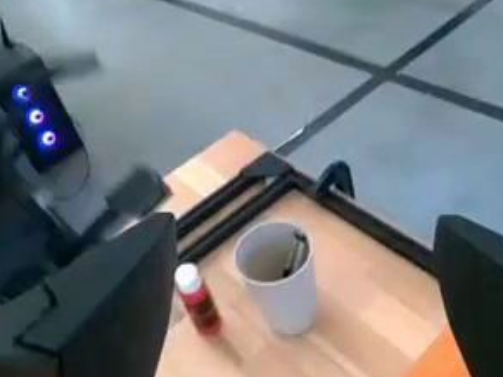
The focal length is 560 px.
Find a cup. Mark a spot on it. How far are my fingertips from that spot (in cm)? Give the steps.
Where the fingertips would meet: at (312, 238), depth ≈ 10.9 cm
Cup: at (282, 287), depth ≈ 57.4 cm
Forward = object depth − fingertip depth = 57.4 − 10.9 = 46.5 cm
Right of the fingertips ≈ 1.5 cm
Down from the fingertips ≈ 13.0 cm
Total distance = √(forward² + right² + down²) = √(46.5² + 1.5² + 13.0²) = 48.3 cm
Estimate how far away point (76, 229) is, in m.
0.336
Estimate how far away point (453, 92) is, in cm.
230.2
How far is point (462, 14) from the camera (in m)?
2.759
